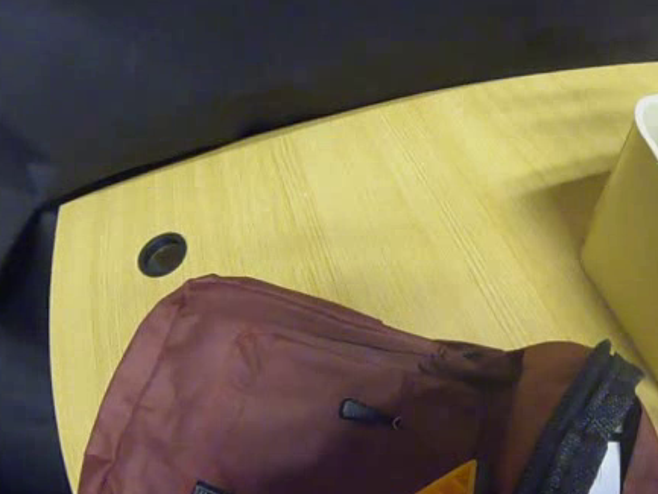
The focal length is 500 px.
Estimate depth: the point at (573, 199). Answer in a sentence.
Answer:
The estimated depth of the point at (573, 199) from the camera is 45.6 centimetres.
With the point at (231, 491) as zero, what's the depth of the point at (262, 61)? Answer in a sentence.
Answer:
How much farther the point at (262, 61) is than the point at (231, 491) from the camera: 18.2 centimetres.
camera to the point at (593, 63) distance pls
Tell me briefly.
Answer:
The point at (593, 63) is at a depth of 56.7 centimetres.
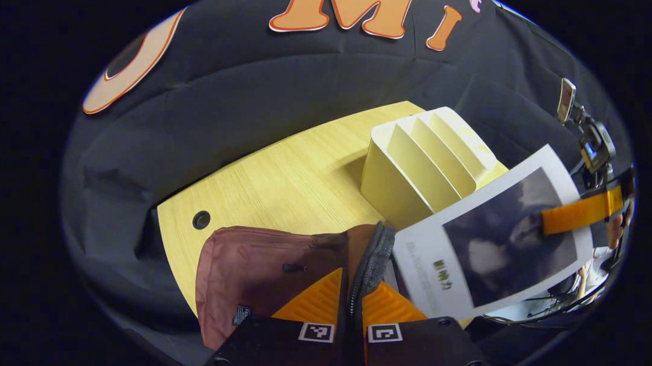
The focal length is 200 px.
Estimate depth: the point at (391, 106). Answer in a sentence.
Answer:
The estimated depth of the point at (391, 106) from the camera is 76.9 centimetres.
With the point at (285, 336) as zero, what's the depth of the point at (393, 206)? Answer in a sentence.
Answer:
How much farther the point at (393, 206) is than the point at (285, 336) from the camera: 32.4 centimetres.
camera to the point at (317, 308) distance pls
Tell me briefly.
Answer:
The point at (317, 308) is at a depth of 8.3 centimetres.
